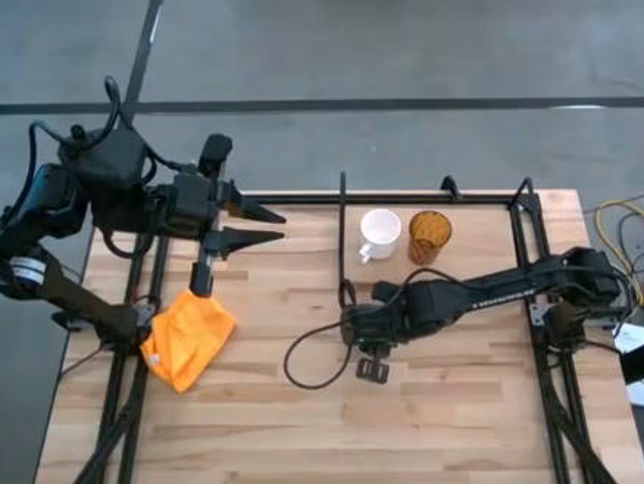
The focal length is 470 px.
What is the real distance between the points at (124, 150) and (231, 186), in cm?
12.0
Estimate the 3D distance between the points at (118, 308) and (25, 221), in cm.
42.1
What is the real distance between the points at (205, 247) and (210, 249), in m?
0.007
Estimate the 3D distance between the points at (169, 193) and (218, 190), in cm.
5.8
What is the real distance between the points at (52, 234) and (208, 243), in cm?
17.1
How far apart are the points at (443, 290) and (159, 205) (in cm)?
40.6
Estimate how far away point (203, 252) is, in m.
0.532
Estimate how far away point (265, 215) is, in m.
0.546
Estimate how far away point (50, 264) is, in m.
0.716
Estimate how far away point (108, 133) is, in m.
0.450
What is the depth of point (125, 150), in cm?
44.5
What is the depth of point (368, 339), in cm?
72.7
